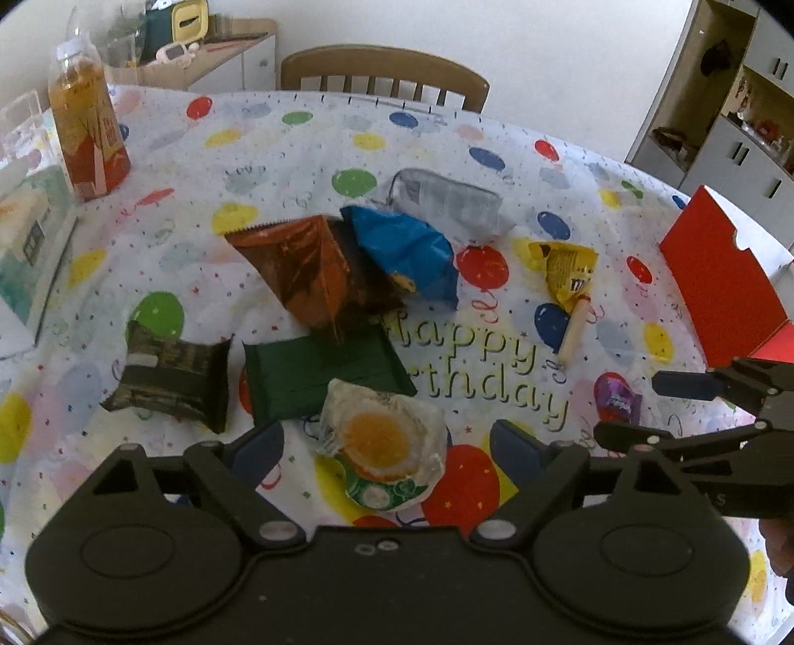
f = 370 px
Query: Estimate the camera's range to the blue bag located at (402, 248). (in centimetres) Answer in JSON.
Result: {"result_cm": 21}
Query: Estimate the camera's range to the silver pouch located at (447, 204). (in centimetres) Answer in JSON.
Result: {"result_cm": 28}
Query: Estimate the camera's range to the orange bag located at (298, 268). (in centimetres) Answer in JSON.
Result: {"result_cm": 20}
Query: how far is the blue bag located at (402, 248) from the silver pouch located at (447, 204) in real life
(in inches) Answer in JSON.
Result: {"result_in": 4}
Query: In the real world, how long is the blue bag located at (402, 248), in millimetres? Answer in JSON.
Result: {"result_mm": 81}
